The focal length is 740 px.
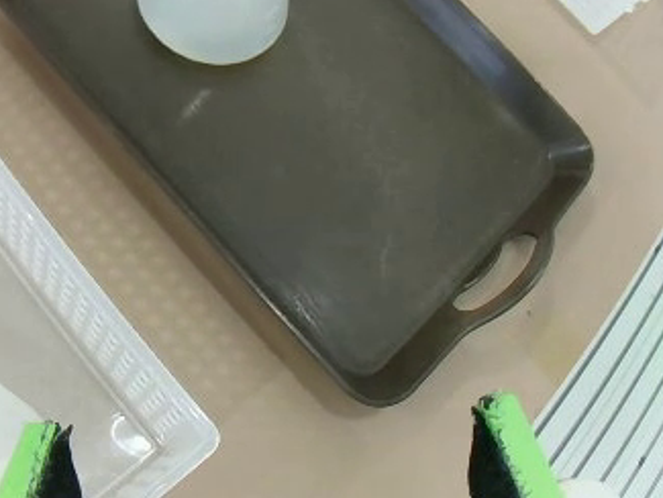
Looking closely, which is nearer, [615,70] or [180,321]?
[180,321]

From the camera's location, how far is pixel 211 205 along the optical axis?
447 millimetres

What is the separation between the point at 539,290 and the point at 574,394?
19.9cm

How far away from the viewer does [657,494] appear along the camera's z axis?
2.201 feet

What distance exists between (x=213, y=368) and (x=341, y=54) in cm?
24.4

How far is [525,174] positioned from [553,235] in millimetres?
63

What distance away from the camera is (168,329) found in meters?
0.417

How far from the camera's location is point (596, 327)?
0.529 metres

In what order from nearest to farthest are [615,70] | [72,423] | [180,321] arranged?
[72,423] < [180,321] < [615,70]

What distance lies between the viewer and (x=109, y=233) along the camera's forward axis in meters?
0.422

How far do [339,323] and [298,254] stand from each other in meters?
0.050

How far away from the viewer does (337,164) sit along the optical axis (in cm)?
48.7

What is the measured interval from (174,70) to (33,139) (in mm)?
105

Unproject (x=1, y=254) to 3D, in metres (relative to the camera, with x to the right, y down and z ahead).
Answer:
(-0.187, 0.004, 0.392)

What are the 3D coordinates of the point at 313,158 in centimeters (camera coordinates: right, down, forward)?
(-1.2, -5.9, 48.2)

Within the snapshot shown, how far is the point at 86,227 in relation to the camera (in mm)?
418

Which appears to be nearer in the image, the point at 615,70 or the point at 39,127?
the point at 39,127

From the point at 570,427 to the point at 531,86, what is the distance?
0.317m

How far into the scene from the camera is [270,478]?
0.410m

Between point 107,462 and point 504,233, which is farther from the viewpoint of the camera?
point 504,233

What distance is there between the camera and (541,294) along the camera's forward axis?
1.701 feet

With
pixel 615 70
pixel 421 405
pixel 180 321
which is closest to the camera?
pixel 180 321

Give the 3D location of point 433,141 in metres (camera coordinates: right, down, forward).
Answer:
(0.074, -0.076, 0.522)
